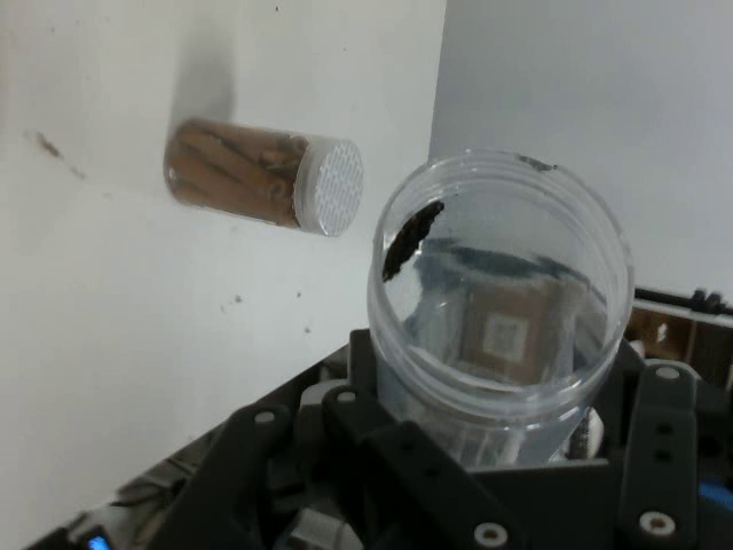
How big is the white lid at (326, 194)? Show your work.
Actual size ~ 5.9 cm
Opposite edges: (320, 233), (336, 140)
Size in pixels = sqrt((336 - 320)**2 + (233 - 140)**2) = 94 px
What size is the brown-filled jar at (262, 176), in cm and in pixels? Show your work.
Actual size ~ 13.3 cm
Opposite edges: (165, 162), (360, 191)
Size in pixels = sqrt((360 - 165)**2 + (191 - 162)**2) = 197 px
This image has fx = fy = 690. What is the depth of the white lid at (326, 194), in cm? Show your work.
Distance = focal length * actual size / size in pixels = 690 * 5.9 / 94 = 43.3 cm
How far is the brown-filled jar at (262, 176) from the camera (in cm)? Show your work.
Distance = focal length * actual size / size in pixels = 690 * 13.3 / 197 = 46.6 cm
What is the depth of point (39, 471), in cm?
42.5
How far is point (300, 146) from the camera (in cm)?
43.4
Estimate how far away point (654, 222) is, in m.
1.117
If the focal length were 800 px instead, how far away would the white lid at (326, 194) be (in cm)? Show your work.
Distance = focal length * actual size / size in pixels = 800 * 5.9 / 94 = 50.2 cm
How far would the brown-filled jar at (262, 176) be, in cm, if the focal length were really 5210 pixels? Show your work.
Distance = focal length * actual size / size in pixels = 5210 * 13.3 / 197 = 351.7 cm
